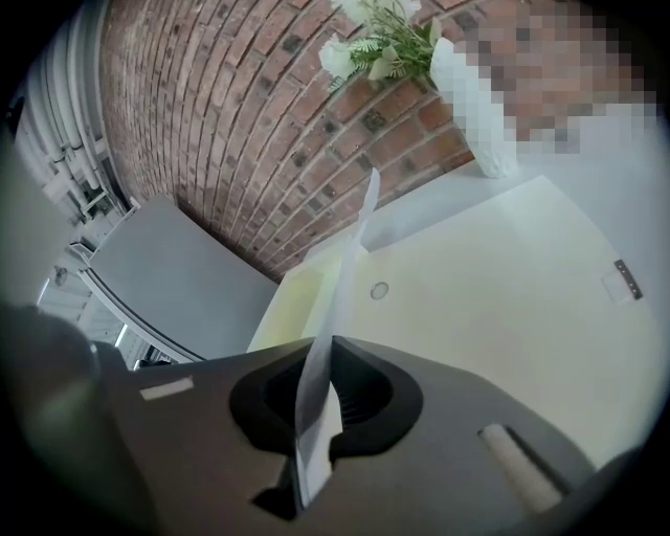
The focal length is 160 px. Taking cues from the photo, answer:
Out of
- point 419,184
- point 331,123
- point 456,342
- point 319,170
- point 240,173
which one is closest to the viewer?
point 456,342

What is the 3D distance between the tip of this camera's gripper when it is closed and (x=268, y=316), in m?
0.280

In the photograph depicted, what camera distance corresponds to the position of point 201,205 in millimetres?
610

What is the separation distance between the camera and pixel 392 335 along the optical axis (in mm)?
164

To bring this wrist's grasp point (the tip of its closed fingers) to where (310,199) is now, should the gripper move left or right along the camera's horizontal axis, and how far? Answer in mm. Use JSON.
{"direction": "left", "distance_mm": 63}

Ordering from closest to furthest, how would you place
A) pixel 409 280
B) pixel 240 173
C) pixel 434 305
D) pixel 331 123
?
pixel 434 305 → pixel 409 280 → pixel 331 123 → pixel 240 173

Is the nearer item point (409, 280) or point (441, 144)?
point (409, 280)

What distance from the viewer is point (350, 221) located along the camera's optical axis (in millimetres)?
458

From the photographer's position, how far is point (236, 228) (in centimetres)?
67.0

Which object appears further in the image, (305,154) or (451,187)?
(305,154)

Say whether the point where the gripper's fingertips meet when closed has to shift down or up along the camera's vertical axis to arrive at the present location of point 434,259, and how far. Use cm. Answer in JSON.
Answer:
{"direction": "up", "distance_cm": 5.9}

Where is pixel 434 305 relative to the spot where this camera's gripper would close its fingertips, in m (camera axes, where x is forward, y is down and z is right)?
(0.042, -0.009, 0.114)

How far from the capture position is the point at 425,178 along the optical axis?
295 mm

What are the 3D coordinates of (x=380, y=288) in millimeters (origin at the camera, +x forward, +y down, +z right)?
(220, 35, 66)

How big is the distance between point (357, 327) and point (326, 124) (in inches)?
15.32

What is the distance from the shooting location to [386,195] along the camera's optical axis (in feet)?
1.181

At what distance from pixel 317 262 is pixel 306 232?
0.250 metres

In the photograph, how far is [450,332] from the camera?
120 mm

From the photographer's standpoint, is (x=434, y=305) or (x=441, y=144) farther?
(x=441, y=144)

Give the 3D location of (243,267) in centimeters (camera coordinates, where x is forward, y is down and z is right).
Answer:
(73.6, 1.9, -46.1)

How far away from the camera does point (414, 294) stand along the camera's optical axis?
0.175m

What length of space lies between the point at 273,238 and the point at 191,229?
1.420ft

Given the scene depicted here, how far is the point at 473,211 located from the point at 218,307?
87.6 centimetres

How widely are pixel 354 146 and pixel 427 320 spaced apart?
349 millimetres

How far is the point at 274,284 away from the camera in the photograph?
2.727ft

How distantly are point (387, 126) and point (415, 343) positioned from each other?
0.363m

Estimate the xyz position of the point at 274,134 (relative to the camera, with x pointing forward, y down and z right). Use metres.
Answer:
(0.307, -0.314, -0.144)
